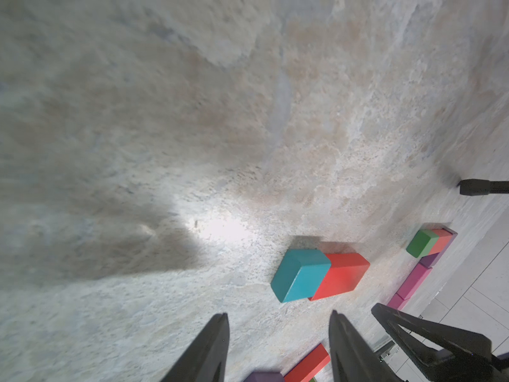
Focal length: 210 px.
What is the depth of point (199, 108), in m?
0.07
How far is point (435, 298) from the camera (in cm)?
70.5
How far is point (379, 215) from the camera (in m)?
0.18
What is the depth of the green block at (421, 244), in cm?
23.7
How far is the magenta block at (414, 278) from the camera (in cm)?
32.3
